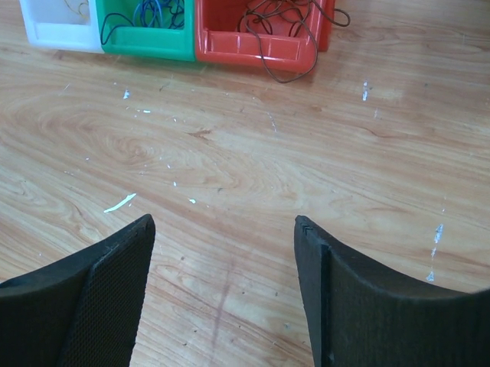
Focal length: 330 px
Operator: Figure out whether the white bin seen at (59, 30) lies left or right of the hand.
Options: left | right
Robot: left
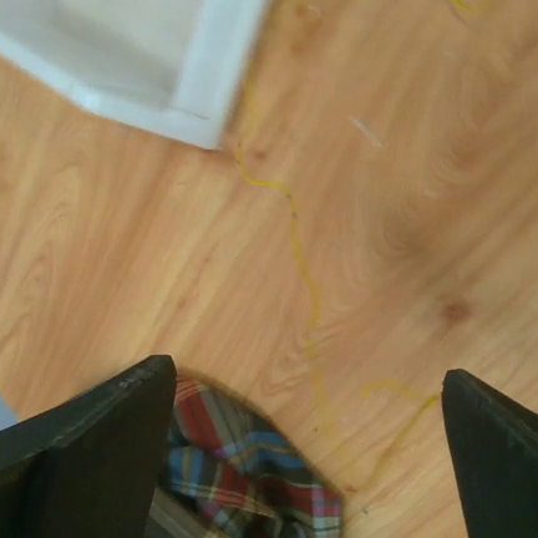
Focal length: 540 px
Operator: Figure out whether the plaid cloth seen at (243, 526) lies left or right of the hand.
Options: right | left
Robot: left
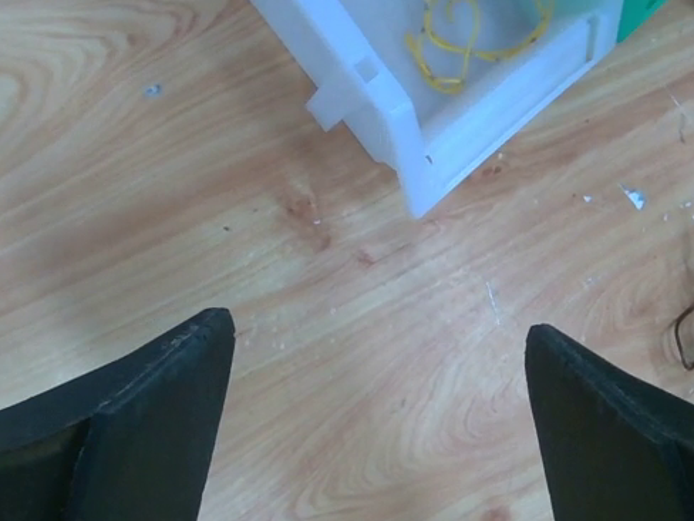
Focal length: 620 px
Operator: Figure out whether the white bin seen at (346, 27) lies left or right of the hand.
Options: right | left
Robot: left
